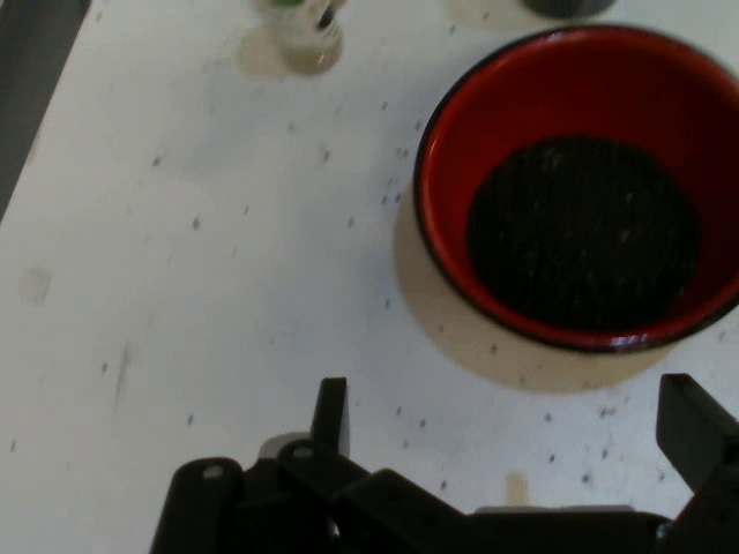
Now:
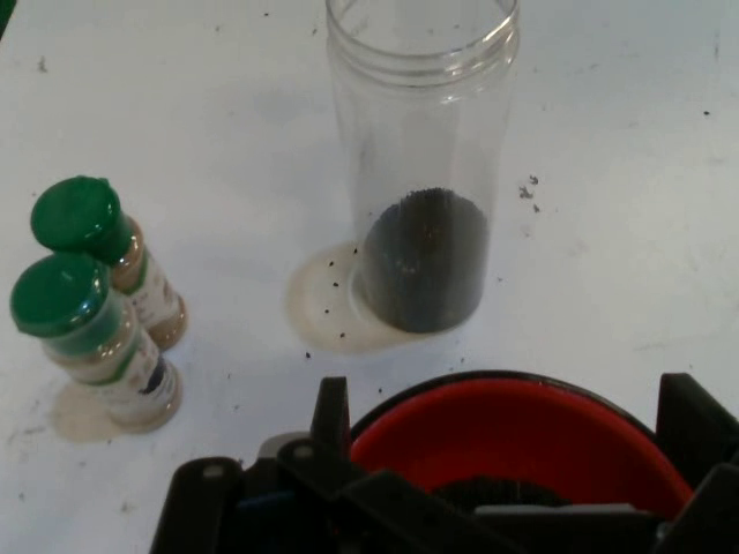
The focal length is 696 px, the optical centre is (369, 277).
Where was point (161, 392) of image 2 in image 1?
[329, 34]
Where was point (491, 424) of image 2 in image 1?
[608, 78]
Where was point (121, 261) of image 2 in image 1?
out of view
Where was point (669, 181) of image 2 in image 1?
out of view
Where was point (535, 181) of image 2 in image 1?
out of view
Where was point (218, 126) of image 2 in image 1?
out of view
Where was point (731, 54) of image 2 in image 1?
out of view
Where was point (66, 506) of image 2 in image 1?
[245, 119]
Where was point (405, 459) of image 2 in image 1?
[527, 101]
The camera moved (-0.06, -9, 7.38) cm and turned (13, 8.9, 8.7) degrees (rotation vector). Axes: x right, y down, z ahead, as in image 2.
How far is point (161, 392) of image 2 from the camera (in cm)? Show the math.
In image 1: (329, 34)
Lens distortion: small
Without the rotation = (329, 34) rotated by (-13, -8.9, -8.7) degrees = (199, 213)
Disparity in y = 213 - 392 = -179 px
Pixels from centre = 213 - 277 = -64 px
Depth = (focal length * move down - pixels from centre * move ahead) / disparity = (696 * (-9) - (-64) * 7.38) / (-179) = (-6264 - (-472.32)) / (-179) = -5791.68 / (-179) = 32.4 cm
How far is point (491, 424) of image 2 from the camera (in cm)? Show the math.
In image 1: (608, 78)
Lens distortion: small
Without the rotation = (608, 78) rotated by (-13, -8.9, -8.7) degrees = (467, 222)
Disparity in y = 222 - 424 = -202 px
Pixels from centre = 222 - 277 = -55 px
Depth = (focal length * move down - pixels from centre * move ahead) / disparity = (696 * (-9) - (-55) * 7.38) / (-202) = (-6264 - (-405.9)) / (-202) = -5858.1 / (-202) = 29.0 cm
